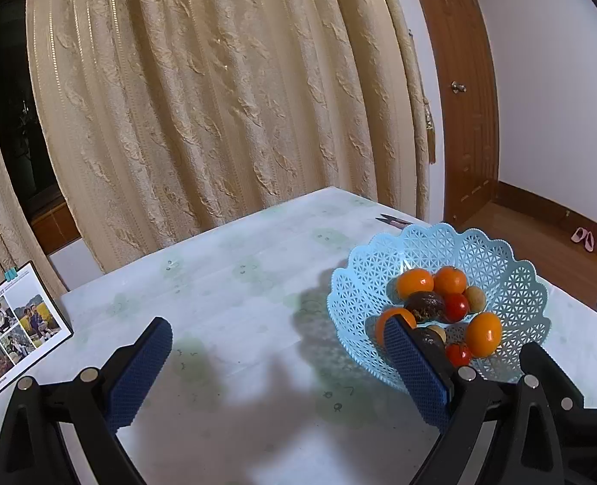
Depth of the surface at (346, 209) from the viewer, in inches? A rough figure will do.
~19 inches

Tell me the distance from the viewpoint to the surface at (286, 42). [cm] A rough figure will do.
~59 centimetres

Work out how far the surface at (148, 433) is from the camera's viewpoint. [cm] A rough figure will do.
~17 centimetres

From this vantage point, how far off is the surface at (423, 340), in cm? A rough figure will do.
~8 centimetres

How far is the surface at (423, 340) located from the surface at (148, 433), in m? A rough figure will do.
~0.25 metres

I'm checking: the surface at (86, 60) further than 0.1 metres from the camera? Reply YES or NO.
YES

